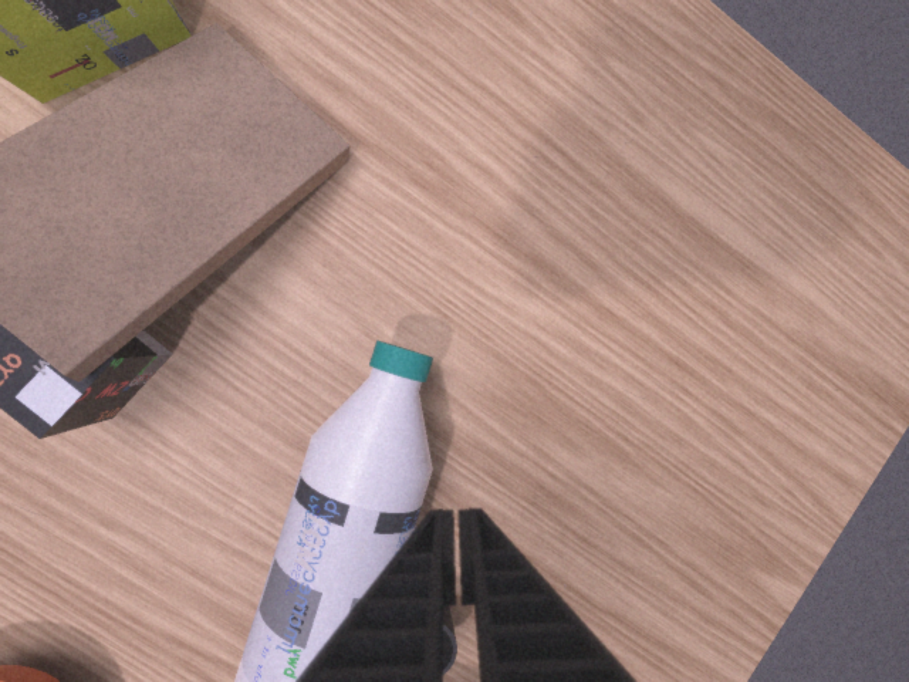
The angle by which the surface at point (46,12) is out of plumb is 0°.
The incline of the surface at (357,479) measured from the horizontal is 7°.
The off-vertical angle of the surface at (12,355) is 90°.
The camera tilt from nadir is 6°.
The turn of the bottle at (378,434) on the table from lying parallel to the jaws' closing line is 71°.
